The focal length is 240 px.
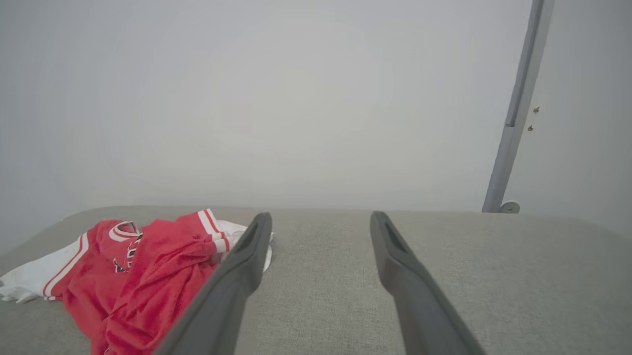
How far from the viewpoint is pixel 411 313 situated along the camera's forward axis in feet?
0.22

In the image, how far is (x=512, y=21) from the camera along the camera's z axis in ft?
1.33

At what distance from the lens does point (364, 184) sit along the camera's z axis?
1.871ft

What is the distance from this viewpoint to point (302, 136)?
1.792 feet

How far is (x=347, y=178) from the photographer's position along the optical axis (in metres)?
0.57

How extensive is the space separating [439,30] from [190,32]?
479mm

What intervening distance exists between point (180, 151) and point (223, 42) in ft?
0.94

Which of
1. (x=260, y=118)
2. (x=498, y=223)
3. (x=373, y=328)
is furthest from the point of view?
(x=260, y=118)

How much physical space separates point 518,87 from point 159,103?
29.80 inches

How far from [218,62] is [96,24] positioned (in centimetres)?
28.5

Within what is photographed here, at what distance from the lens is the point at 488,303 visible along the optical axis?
24.0cm

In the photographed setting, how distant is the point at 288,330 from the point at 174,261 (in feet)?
0.43

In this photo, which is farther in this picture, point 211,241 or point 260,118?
point 260,118

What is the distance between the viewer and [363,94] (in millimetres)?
492

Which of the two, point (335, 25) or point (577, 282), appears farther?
point (335, 25)

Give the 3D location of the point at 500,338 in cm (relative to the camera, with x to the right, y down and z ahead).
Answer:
(16.7, 14.7, 20.9)

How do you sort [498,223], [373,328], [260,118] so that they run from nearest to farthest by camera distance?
[373,328] < [498,223] < [260,118]

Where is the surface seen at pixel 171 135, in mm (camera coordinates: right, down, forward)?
(-351, -98, 591)

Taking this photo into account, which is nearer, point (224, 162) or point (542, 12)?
point (542, 12)

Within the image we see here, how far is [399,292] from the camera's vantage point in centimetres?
7.5

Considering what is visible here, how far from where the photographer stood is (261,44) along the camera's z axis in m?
0.48

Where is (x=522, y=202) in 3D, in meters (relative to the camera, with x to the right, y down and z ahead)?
(0.483, 0.063, 0.552)

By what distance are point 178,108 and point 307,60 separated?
0.32 meters
